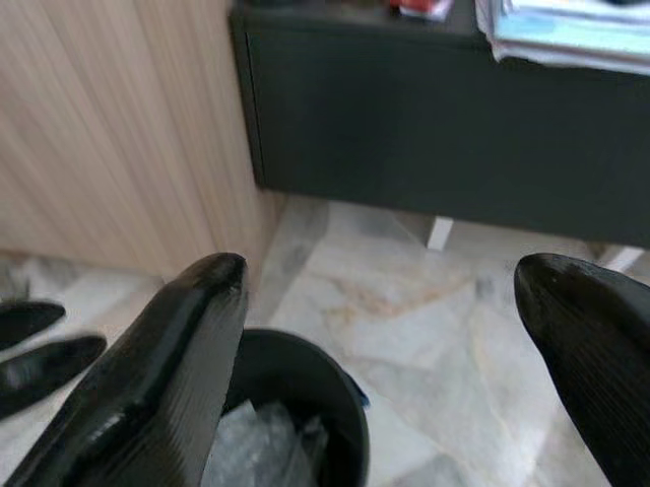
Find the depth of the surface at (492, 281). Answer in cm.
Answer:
The depth is 92.3 cm.
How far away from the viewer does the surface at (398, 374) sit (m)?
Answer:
The depth is 0.802 m.
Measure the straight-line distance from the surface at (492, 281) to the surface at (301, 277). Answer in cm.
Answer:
I get 43.2 cm.
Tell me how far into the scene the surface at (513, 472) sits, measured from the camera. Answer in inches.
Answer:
I'd say 27.6 in.
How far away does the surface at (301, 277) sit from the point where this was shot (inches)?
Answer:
I'd say 36.3 in.
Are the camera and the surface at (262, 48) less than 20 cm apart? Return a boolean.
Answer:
False
